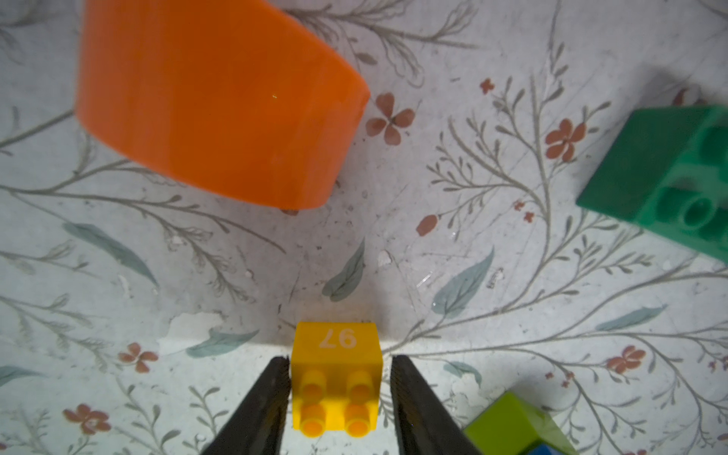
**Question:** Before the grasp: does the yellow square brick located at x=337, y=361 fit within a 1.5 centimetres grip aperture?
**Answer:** Nope.

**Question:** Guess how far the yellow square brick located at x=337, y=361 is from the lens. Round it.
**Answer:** Close to 8 centimetres.

